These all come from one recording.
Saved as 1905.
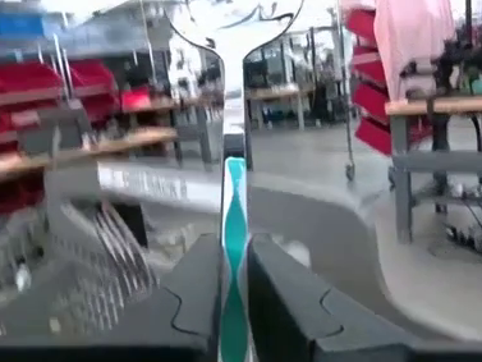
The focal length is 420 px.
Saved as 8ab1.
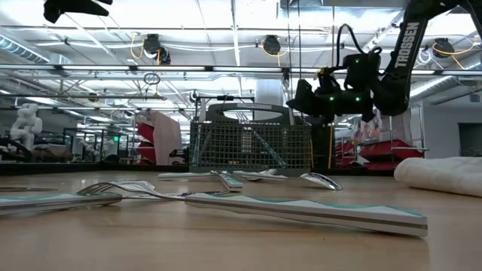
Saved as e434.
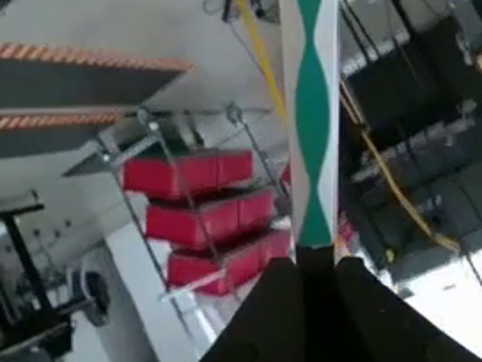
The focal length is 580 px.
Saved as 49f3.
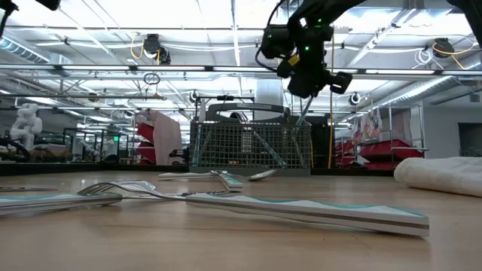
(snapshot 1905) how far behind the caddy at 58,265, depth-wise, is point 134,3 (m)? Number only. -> 4.70
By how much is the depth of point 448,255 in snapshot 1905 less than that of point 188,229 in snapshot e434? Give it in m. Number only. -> 1.01
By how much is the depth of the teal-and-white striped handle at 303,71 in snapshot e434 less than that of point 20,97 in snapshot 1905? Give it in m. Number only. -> 3.32
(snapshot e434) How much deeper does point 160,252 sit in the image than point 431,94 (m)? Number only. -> 1.05
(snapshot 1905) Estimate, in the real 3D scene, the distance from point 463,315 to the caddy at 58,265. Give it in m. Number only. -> 1.90
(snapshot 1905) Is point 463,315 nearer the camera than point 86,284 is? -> No.
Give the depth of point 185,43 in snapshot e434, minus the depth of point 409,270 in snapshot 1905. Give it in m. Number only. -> 0.53
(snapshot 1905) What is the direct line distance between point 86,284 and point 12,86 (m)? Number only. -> 3.73
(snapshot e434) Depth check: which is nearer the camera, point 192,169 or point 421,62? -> point 421,62
